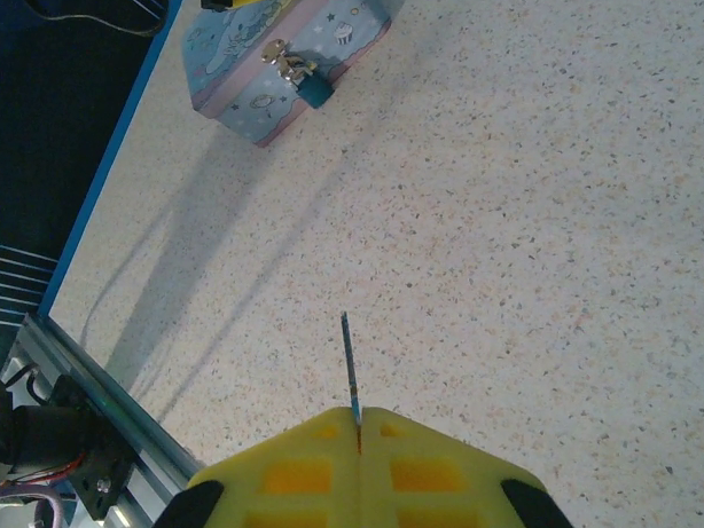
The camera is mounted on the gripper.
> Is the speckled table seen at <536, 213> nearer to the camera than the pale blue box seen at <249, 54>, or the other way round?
It looks like the speckled table is nearer.
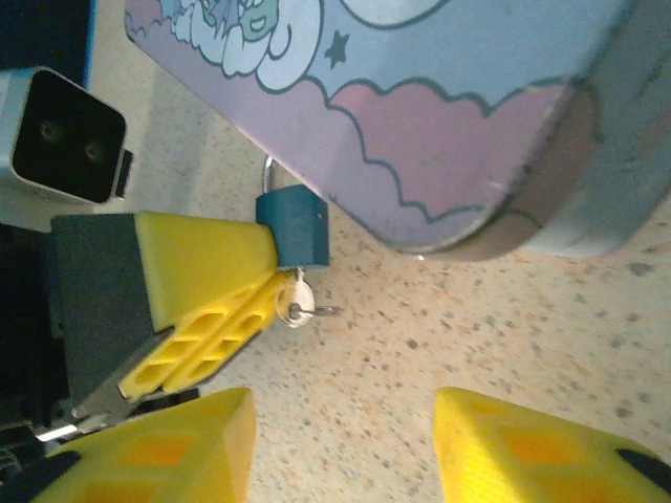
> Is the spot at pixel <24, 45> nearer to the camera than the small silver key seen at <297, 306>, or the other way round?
It looks like the small silver key seen at <297, 306> is nearer.
